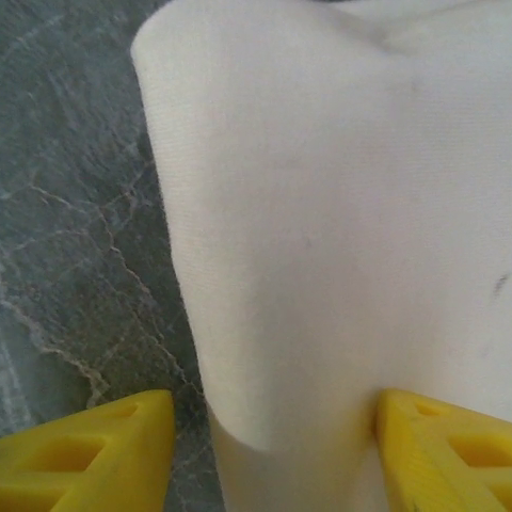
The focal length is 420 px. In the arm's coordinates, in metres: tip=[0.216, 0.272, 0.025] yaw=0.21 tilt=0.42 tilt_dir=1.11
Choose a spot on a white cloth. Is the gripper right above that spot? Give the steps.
White cloth: at (384, 170)
Where the gripper would land: (275, 409)
Gap right in the picture ~ 0.027 m
Gap up in the picture ~ 0.054 m
Picture right, in the arm's axes = (cos(yaw), sin(yaw)) = (cos(0.21), sin(0.21)) = (0.978, 0.208)
Picture up, in the arm's axes = (-sin(yaw), cos(yaw)) = (-0.208, 0.978)
Move = gap right * picture right + gap up * picture up = 0.027 * (0.978, 0.208) + 0.054 * (-0.208, 0.978) = (0.015, 0.058) m
New position = tip + move = (0.216, 0.272) + (0.015, 0.058) = (0.231, 0.330) m
Distance to move = sqrt(0.015**2 + 0.058**2) = 0.060 m
Lined up (within 0.02 m)? 0.060 >= 0.02, so no
